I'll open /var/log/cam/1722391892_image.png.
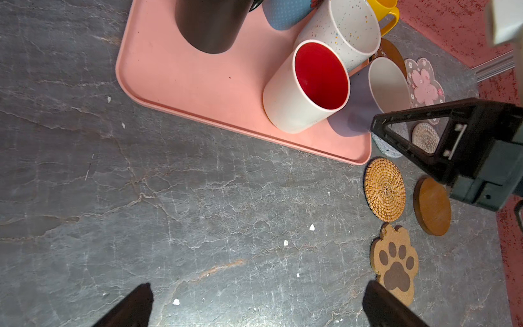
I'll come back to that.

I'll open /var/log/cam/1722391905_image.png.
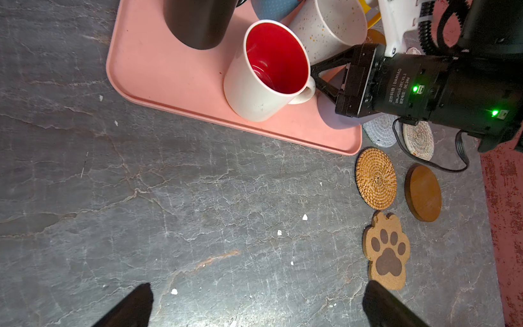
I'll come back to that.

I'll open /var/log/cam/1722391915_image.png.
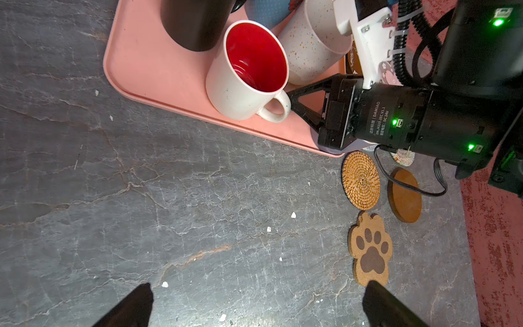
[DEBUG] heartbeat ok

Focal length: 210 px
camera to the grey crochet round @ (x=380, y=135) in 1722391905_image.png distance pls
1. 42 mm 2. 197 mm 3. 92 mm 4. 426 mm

4.

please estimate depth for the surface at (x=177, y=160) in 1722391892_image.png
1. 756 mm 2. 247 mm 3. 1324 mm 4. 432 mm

2.

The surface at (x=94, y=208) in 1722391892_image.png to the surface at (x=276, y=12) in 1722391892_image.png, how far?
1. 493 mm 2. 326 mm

2.

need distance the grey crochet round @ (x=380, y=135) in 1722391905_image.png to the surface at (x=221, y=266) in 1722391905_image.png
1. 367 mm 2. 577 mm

1.

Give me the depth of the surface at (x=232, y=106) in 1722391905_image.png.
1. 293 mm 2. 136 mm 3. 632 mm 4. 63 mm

1.

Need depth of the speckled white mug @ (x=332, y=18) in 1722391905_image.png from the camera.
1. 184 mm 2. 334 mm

2.

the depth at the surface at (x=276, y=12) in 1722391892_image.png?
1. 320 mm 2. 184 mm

1.

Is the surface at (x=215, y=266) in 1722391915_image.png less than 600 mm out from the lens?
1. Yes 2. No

1.

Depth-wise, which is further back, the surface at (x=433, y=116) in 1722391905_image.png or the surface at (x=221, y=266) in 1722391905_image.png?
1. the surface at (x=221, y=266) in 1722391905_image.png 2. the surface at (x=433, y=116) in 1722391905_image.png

1.

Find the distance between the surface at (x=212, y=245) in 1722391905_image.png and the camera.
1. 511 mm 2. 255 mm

2.

